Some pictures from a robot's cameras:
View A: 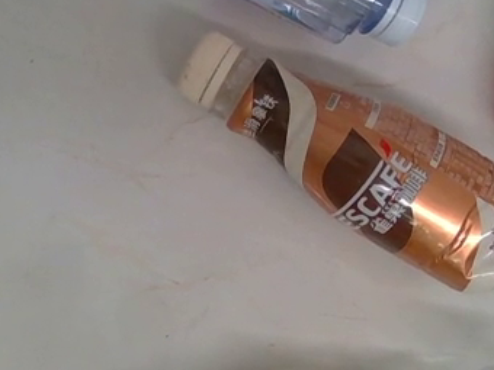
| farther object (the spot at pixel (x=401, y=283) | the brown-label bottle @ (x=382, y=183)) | The spot at pixel (x=401, y=283) |
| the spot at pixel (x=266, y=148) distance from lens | 25.3cm |
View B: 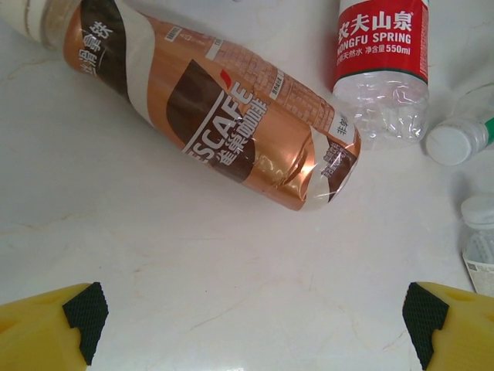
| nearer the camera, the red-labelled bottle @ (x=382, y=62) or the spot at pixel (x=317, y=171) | The spot at pixel (x=317, y=171) |
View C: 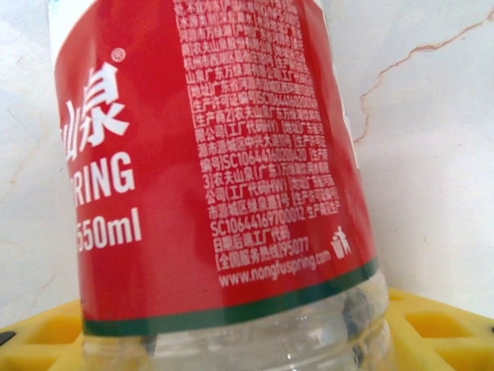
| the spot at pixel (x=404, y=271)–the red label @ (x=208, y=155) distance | 7.4cm |
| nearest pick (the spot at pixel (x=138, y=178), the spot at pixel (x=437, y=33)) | The spot at pixel (x=138, y=178) |
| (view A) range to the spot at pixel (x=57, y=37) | 24.9cm |
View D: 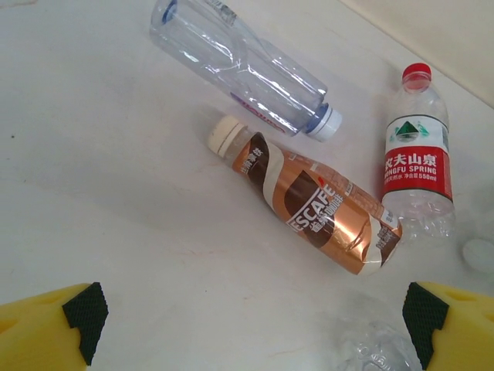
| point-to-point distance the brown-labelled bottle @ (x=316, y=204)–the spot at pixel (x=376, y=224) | 4.7cm |
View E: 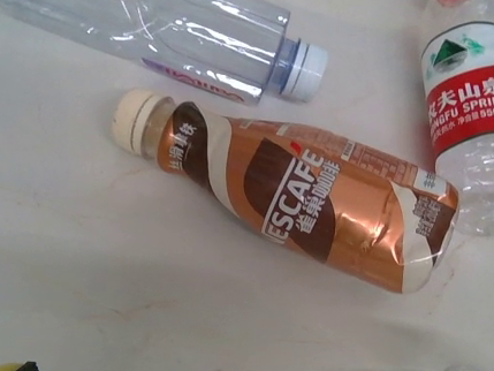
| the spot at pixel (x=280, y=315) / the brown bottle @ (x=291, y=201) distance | 5.8cm |
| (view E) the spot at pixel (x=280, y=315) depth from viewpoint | 21.2cm |
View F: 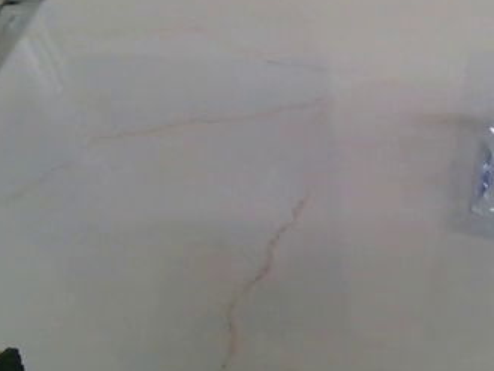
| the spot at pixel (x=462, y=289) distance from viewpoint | 24.2cm |
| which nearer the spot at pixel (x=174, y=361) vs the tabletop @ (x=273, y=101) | The spot at pixel (x=174, y=361) |
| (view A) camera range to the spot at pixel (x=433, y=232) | 23.7cm |
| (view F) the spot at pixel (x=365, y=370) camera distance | 22.9cm |
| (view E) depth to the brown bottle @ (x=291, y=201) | 19.3cm |
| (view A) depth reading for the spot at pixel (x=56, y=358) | 23.2cm |
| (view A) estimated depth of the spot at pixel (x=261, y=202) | 27.0cm |
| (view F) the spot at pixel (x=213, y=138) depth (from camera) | 31.9cm |
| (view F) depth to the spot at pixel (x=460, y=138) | 29.2cm |
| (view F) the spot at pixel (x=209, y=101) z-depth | 33.8cm |
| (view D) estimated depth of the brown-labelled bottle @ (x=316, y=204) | 21.8cm |
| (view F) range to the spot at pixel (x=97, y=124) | 34.1cm |
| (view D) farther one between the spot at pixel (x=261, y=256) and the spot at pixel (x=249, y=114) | The spot at pixel (x=249, y=114) |
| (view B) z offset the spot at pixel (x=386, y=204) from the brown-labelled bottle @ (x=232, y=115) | 13.0cm |
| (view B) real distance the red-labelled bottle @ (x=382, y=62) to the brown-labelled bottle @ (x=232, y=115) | 12.1cm |
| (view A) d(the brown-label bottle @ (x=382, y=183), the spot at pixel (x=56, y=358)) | 14.9cm |
